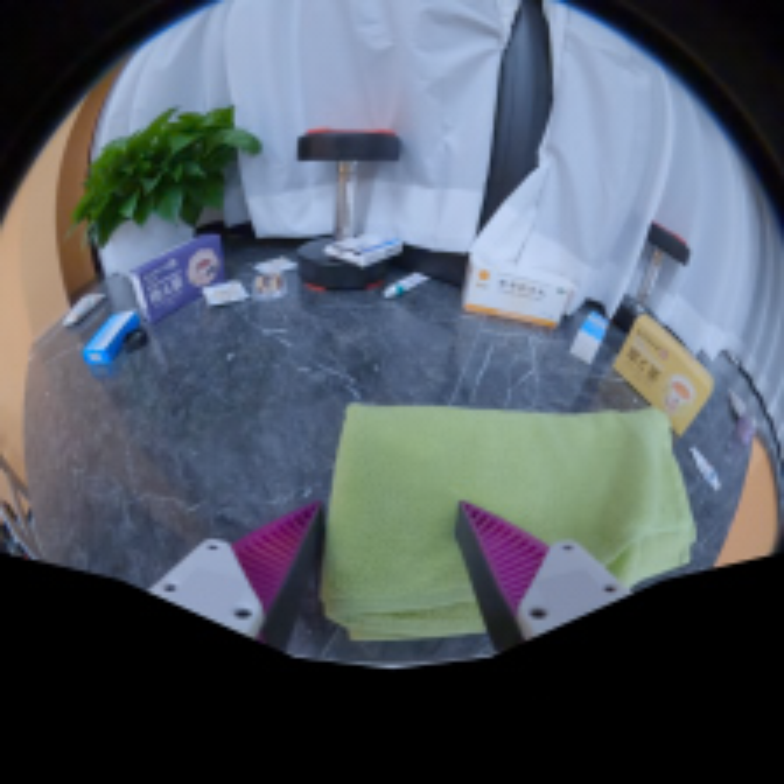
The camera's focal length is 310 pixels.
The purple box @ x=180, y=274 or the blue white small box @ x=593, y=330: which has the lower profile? The blue white small box.
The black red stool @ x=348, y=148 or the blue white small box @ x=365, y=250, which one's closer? The black red stool.
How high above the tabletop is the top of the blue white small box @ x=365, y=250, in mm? Approximately 74 millimetres.
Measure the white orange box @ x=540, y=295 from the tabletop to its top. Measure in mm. Approximately 75 millimetres.
